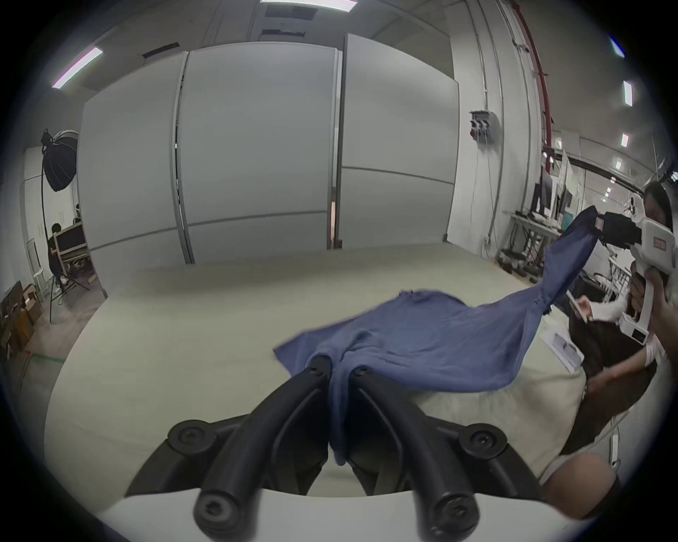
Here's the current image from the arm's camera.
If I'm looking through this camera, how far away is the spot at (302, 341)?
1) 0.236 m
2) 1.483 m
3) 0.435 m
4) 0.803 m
3)
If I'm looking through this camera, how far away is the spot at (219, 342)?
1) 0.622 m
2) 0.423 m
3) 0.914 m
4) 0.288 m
2)
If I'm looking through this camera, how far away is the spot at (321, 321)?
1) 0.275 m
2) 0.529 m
2)
